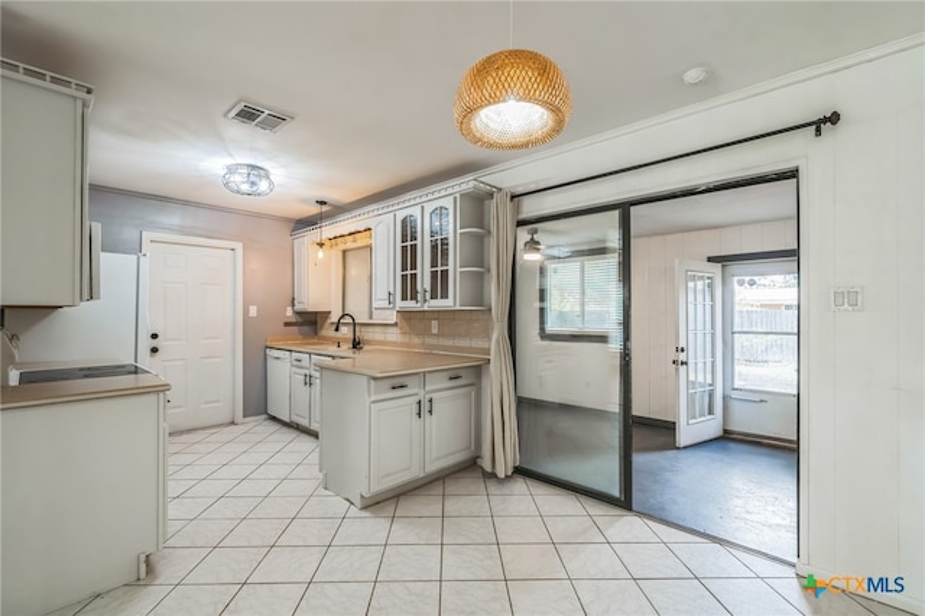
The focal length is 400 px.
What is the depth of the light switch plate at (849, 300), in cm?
188.9
